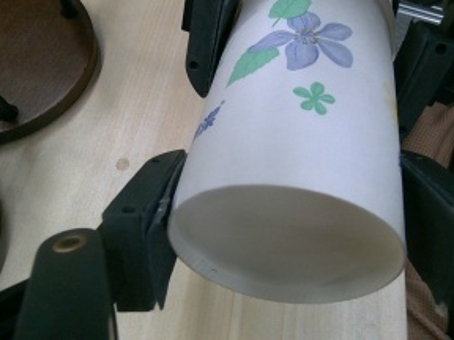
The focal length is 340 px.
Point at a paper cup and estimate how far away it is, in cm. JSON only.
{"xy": [287, 229], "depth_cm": 6.3}
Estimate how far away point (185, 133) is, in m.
0.179
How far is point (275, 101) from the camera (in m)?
0.064
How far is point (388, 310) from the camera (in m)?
0.164
